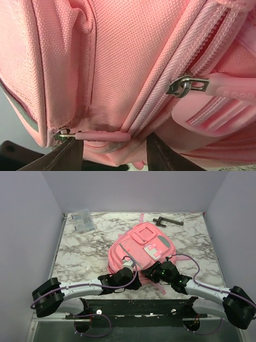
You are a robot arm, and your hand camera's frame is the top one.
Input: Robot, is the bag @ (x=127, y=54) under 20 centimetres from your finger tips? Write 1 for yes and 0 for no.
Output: 1
